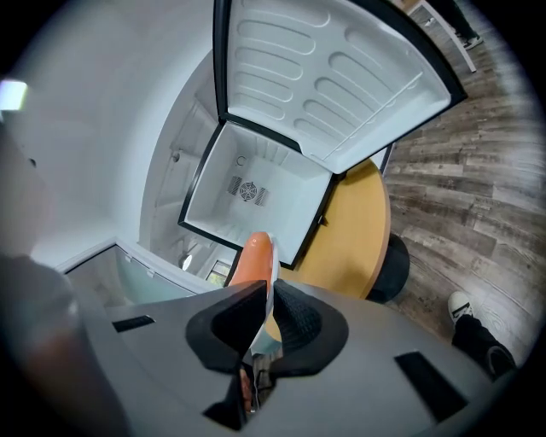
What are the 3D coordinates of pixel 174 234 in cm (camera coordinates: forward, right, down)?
(328.1, -291.7, 52.2)

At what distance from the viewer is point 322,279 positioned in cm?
34.0

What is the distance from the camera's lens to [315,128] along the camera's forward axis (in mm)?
291

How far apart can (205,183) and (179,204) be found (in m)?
3.592

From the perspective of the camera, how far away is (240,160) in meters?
0.590

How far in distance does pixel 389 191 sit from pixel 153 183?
357.3 cm

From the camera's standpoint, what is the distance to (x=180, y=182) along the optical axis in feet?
9.213

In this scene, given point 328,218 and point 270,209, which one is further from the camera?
point 270,209

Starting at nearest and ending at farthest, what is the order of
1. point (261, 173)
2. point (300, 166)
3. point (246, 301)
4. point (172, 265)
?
1. point (246, 301)
2. point (300, 166)
3. point (261, 173)
4. point (172, 265)

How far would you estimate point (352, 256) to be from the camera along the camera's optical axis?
0.905 ft

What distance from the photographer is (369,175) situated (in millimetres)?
309

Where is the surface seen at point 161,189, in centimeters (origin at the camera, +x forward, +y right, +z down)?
(225.8, -240.4, -60.2)

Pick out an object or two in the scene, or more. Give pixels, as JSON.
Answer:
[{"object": "plate", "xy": [270, 281]}]

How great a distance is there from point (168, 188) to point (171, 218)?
924 millimetres

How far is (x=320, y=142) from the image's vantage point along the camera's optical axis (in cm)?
32.5

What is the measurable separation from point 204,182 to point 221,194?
0.603 ft

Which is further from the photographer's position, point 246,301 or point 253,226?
point 253,226

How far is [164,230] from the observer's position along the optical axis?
111.24 inches
